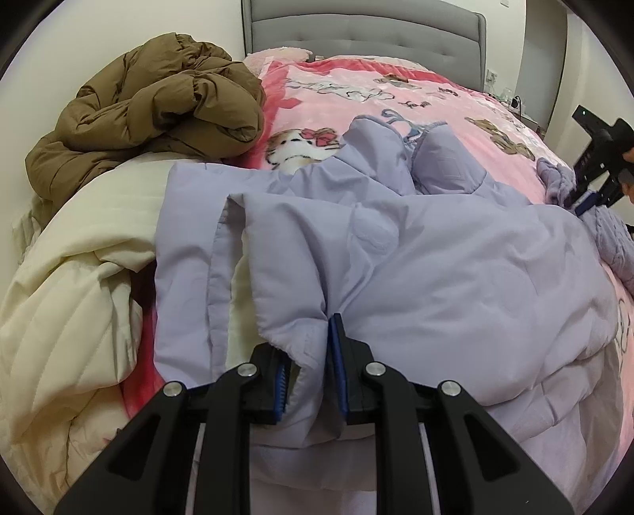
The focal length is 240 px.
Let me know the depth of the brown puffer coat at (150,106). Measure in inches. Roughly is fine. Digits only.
7
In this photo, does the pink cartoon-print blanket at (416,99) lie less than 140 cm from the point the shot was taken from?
yes
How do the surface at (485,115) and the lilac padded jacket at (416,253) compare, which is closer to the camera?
lilac padded jacket at (416,253)
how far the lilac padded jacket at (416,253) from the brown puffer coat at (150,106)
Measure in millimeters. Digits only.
288
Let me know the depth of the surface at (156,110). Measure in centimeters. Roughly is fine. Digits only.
18
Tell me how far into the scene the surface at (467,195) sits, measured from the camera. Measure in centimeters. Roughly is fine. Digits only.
18
